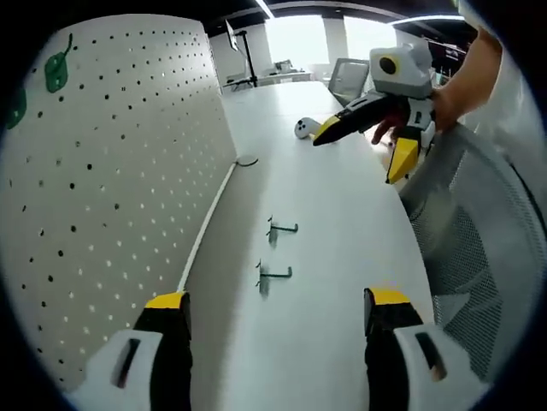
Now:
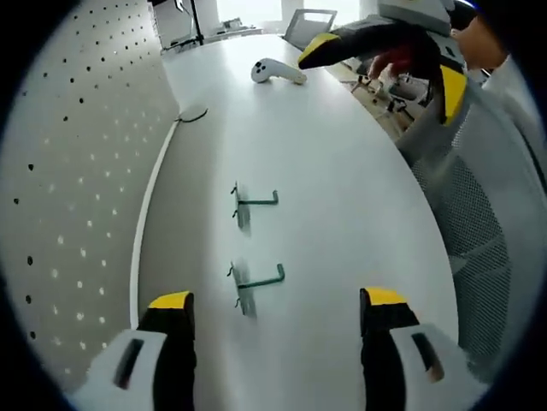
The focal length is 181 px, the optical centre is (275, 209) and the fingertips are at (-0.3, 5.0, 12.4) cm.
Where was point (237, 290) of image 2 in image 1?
[260, 276]
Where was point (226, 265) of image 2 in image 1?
[256, 262]
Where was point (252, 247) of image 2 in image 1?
[275, 254]
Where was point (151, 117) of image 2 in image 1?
[212, 152]
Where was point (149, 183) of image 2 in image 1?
[208, 212]
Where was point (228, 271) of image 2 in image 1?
[257, 264]
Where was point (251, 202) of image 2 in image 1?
[279, 228]
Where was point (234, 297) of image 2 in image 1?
[256, 280]
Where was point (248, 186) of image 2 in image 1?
[279, 218]
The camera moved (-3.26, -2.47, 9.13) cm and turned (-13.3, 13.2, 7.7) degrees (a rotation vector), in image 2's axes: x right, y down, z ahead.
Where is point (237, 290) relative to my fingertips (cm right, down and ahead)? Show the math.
Match in image 1: (260, 276)
Lens distortion: small
With the camera's turn undone = (260, 276) rotated by (13.3, -13.2, -7.7) degrees = (225, 237)
Parallax in y = 237 - 290 = -53 px
Pixels from centre = 237 - 209 = 28 px
Depth = (focal length × move down - pixels from centre × move ahead) / parallax = (181 × (-2.47) - 28 × 9.13) / (-53) = (-447.07 - 255.64) / (-53) = -702.71 / (-53) = 13.3 cm
Right of the camera ≈ -3.1 cm
Down from the camera ≈ 6.5 cm
From the fingertips = (right, down, depth) - fingertips = (-3.1, 6.5, 13.3) - (-0.3, 5.0, 12.4) = (-2.8, 1.5, 0.9) cm
Between the fingers? maybe
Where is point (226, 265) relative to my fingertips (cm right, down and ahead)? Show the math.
Match in image 1: (256, 262)
Lens distortion: small
With the camera's turn undone = (256, 262) rotated by (13.3, -13.2, -7.7) degrees = (218, 225)
Parallax in y = 225 - 265 = -40 px
Pixels from centre = 225 - 209 = 16 px
Depth = (focal length × move down - pixels from centre × move ahead) / parallax = (181 × (-2.47) - 16 × 9.13) / (-40) = (-447.07 - 146.08) / (-40) = -593.15 / (-40) = 14.8 cm
Right of the camera ≈ -4.3 cm
Down from the camera ≈ 4.9 cm
From the fingertips = (right, down, depth) - fingertips = (-4.3, 4.9, 14.8) - (-0.3, 5.0, 12.4) = (-4.0, -0.1, 2.4) cm
Between the fingers? no
